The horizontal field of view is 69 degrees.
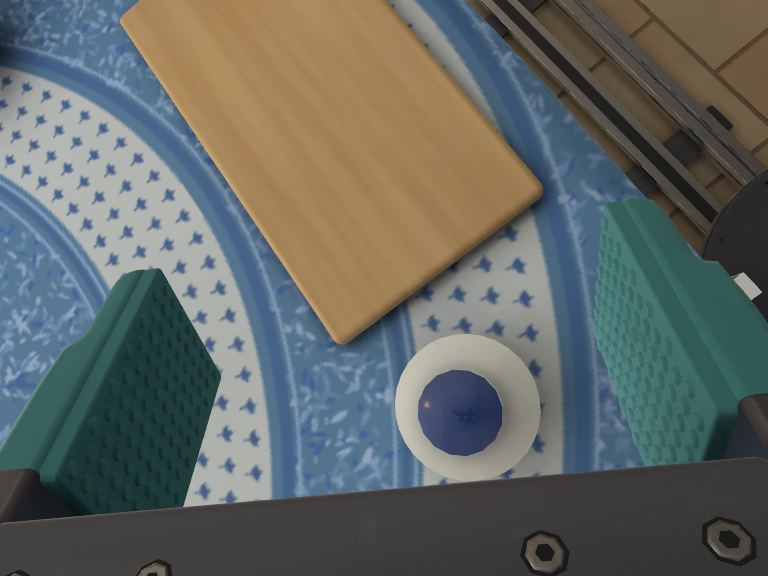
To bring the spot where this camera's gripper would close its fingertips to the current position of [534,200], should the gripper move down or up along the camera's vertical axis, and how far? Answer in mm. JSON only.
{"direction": "up", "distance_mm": 62}

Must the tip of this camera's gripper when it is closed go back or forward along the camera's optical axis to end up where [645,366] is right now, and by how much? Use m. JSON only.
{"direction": "back", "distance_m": 0.033}

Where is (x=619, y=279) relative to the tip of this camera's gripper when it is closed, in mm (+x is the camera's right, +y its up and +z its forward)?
(45, 5, -22)

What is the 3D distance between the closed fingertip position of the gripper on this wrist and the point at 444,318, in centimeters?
27.0

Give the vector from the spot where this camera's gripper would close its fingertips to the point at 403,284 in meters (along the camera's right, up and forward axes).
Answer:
(0.013, 0.005, 0.258)

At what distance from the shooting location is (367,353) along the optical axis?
40.7 centimetres

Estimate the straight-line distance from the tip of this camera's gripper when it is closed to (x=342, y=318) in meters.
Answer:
0.27

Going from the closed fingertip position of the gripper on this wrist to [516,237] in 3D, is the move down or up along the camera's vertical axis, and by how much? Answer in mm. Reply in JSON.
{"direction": "up", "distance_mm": 38}

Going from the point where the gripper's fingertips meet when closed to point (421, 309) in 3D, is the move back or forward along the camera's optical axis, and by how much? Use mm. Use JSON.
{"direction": "forward", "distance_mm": 271}

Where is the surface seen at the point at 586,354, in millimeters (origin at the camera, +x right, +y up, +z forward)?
(134, -44, 373)

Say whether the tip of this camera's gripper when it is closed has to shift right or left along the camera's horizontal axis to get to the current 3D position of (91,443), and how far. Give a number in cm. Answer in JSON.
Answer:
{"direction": "left", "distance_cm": 5.0}

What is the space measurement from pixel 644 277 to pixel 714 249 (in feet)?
2.85

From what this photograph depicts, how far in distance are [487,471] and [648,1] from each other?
1188 millimetres

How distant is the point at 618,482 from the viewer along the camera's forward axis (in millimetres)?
62

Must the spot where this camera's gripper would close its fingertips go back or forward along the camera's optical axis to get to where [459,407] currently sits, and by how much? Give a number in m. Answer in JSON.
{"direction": "forward", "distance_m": 0.129}

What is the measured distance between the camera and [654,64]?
42.69 inches

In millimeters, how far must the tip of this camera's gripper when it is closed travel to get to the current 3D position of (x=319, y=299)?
275

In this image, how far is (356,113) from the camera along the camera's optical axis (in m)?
0.41

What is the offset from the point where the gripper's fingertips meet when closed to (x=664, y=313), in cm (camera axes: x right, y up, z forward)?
(4.3, -0.1, -4.3)

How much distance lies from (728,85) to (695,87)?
2.31 inches
